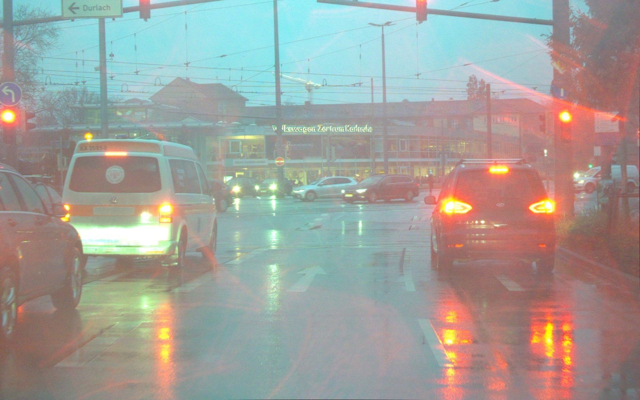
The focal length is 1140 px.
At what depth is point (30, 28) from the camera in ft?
92.2

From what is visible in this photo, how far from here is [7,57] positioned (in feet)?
91.9

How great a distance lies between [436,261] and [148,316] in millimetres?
4531

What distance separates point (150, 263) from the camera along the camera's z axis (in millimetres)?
17591

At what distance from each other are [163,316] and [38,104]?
12377 millimetres

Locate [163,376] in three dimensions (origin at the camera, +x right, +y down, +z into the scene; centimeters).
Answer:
(-237, 276, 1754)

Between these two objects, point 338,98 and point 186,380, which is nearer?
point 186,380

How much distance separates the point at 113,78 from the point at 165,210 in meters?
18.9

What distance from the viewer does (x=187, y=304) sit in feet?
57.9

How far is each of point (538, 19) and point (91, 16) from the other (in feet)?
36.5

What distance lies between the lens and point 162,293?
57.8ft

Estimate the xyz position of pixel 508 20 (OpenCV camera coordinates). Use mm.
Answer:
(4766, -4380, 28623)

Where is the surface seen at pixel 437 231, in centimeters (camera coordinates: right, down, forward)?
(183, 54, 1753)

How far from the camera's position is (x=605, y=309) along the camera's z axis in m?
28.5

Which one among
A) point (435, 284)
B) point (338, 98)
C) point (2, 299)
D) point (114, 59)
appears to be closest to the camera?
point (2, 299)

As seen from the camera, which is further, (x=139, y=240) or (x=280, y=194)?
(x=280, y=194)

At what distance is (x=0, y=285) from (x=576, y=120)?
2143 cm

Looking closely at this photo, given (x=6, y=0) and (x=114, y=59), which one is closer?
(x=6, y=0)

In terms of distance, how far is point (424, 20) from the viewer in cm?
2885

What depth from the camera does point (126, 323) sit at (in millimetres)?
17571

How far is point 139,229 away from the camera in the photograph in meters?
17.6

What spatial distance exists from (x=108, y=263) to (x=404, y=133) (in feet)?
16.3

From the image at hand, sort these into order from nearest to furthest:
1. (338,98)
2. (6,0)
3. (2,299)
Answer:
(2,299), (6,0), (338,98)
